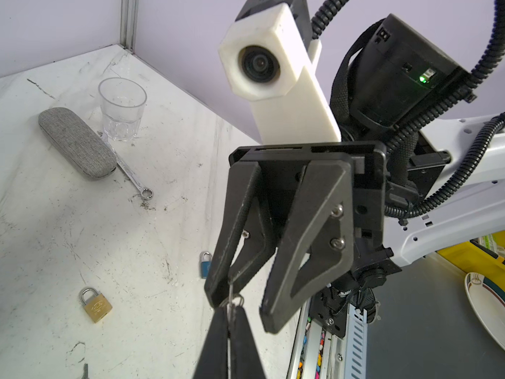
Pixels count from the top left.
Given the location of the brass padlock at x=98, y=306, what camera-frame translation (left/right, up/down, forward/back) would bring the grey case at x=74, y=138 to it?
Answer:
9.7 centimeters right, 22.2 centimeters down, 10.3 centimeters back
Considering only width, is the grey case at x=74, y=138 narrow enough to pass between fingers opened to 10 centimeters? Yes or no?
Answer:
Yes
